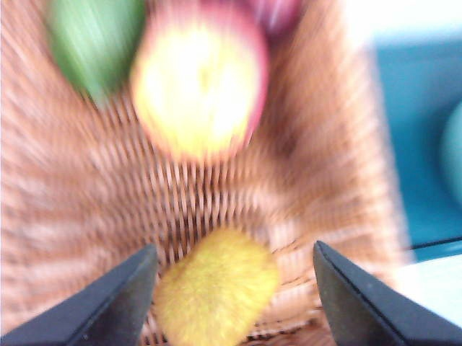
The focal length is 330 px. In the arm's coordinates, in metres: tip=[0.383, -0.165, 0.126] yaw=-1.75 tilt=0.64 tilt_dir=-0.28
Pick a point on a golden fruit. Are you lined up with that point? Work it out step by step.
Golden fruit: pixel (217, 289)
Where the gripper would land, going straight down: (232, 256)
Gap right in the picture ≈ -0.007 m
Gap up in the picture ≈ -0.016 m
Picture right, in the arm's axes = (cos(yaw), sin(yaw)) = (cos(-1.75), sin(-1.75)) = (-0.178, -0.984)
Picture up, in the arm's axes = (-sin(yaw), cos(yaw)) = (0.984, -0.178)
Move = gap right × picture right + gap up × picture up = -0.007 × (-0.178, -0.984) + (-0.016) × (0.984, -0.178) = (-0.014, 0.010) m
Goal = tip + move = (0.383, -0.165) + (-0.014, 0.010) = (0.369, -0.155) m
Distance to move = √((-0.014)² + 0.010²) = 0.017 m
Lined up (within 0.02 m)? 0.017 < 0.02, so yes
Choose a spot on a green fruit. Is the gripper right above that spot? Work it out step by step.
Green fruit: pixel (94, 40)
Where the gripper would land, going straight down: (232, 256)
Gap right in the picture ≈ -0.074 m
Gap up in the picture ≈ 0.114 m
Picture right, in the arm's axes = (cos(yaw), sin(yaw)) = (cos(-1.75), sin(-1.75)) = (-0.178, -0.984)
Picture up, in the arm's axes = (-sin(yaw), cos(yaw)) = (0.984, -0.178)
Move = gap right × picture right + gap up × picture up = -0.074 × (-0.178, -0.984) + 0.114 × (0.984, -0.178) = (0.125, 0.053) m
Goal = tip + move = (0.383, -0.165) + (0.125, 0.053) = (0.508, -0.112) m
Distance to move = √(0.125² + 0.053²) = 0.136 m
Lined up (within 0.02 m)? 0.136 ≥ 0.02, so no
